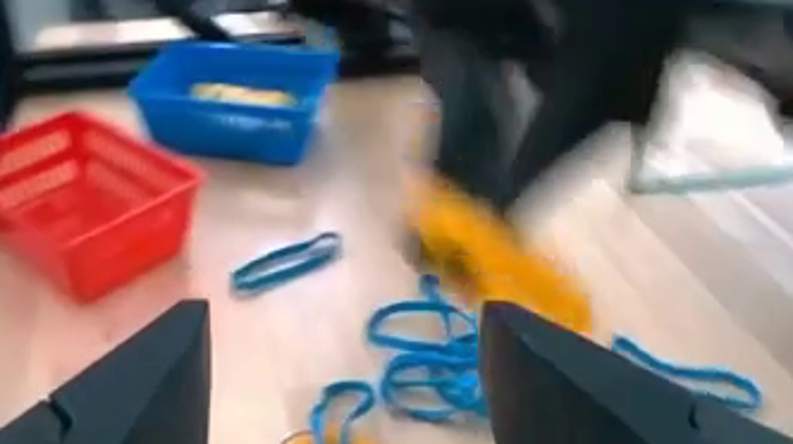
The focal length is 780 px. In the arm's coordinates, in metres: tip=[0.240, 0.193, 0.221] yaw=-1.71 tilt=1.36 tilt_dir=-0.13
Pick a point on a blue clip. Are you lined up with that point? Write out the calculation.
Blue clip: at (304, 256)
Going straight down, the gripper lands: below the picture
Gap right in the picture ≈ -0.009 m
Gap up in the picture ≈ 0.347 m
Picture right, in the arm's axes = (cos(yaw), sin(yaw)) = (cos(-1.71), sin(-1.71)) = (-0.139, -0.990)
Picture up, in the arm's axes = (-sin(yaw), cos(yaw)) = (0.990, -0.139)
Move = gap right × picture right + gap up × picture up = -0.009 × (-0.139, -0.990) + 0.347 × (0.990, -0.139) = (0.345, -0.039) m
New position = tip + move = (0.240, 0.193) + (0.345, -0.039) = (0.585, 0.154) m
Distance to move = √(0.345² + (-0.039)²) = 0.347 m
Lined up (within 0.02 m)? 0.347 ≥ 0.02, so no
